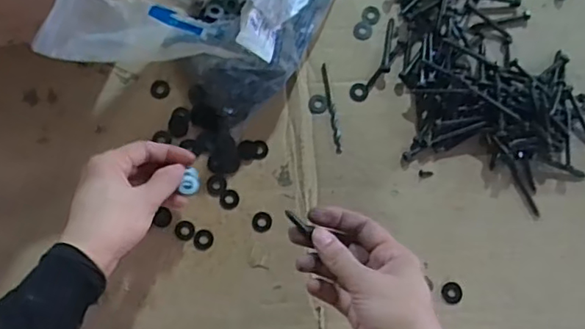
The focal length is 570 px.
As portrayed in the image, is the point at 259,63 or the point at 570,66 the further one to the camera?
the point at 570,66

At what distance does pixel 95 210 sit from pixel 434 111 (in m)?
0.34

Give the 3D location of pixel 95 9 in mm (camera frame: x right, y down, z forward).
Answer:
(-158, -124, 455)

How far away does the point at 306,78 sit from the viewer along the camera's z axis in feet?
1.89

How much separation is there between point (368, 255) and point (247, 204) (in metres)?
0.15

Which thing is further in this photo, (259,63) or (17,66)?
(17,66)

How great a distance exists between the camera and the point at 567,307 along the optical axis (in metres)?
0.54

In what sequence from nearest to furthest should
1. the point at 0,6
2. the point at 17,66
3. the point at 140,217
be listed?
the point at 140,217, the point at 0,6, the point at 17,66

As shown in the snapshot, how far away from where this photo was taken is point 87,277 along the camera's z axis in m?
0.40

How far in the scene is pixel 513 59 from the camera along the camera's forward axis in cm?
58.8

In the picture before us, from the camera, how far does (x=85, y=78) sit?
1.863ft

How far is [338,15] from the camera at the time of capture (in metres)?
0.60

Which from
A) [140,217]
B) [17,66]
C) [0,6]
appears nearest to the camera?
[140,217]

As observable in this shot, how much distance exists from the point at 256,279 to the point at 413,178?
7.17 inches

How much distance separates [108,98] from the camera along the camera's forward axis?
56.5cm

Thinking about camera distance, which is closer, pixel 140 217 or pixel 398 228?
pixel 140 217

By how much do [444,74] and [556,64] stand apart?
0.13 meters

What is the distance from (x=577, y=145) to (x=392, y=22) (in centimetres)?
22.8

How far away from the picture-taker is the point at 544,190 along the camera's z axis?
0.56 m

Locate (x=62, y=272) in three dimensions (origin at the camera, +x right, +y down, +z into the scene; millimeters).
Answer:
(-156, 74, 386)

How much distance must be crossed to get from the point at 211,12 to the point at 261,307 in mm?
293

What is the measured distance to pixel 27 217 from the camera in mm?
538

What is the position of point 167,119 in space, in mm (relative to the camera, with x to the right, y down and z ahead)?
(-124, -45, 562)
